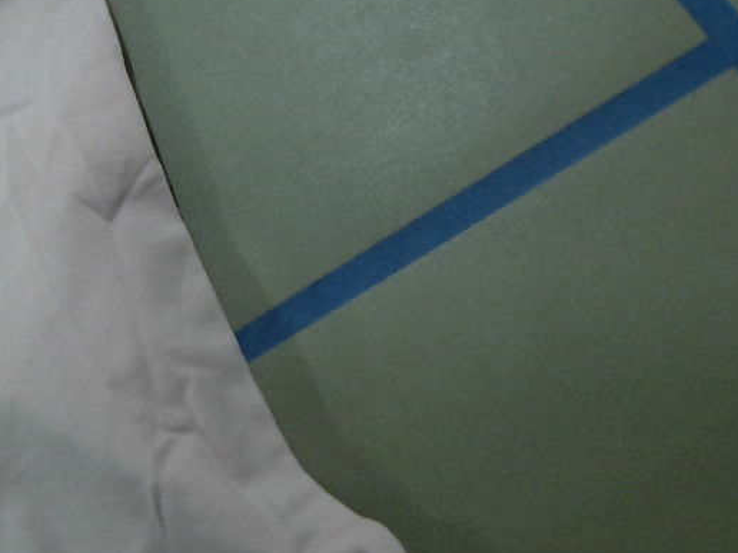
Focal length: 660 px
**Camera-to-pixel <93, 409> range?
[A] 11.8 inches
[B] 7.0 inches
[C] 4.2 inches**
B

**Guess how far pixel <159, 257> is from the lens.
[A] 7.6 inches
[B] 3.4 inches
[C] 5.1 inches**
A

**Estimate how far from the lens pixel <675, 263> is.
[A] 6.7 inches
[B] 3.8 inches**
A

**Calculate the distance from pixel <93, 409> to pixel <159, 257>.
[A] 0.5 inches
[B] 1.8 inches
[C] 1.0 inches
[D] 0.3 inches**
B

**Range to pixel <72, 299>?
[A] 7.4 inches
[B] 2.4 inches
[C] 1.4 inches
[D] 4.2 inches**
A

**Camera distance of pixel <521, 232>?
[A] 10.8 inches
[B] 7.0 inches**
B

